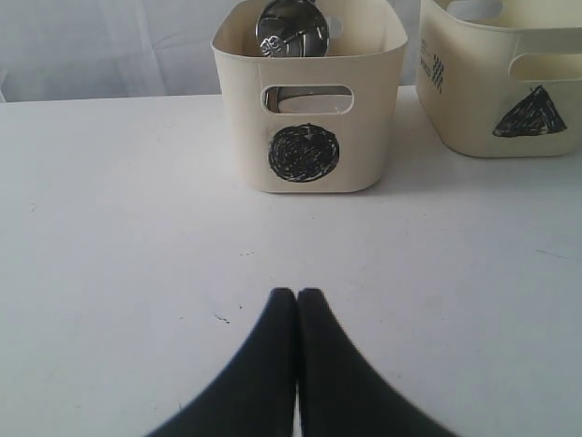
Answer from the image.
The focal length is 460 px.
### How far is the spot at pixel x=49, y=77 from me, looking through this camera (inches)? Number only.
29.7

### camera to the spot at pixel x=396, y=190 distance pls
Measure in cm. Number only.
46.9

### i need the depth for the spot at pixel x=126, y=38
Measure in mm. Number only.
716

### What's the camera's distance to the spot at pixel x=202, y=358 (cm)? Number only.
31.5

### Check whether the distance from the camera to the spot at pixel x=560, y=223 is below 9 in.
no

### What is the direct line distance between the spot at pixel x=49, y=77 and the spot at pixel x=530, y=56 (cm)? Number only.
70.4

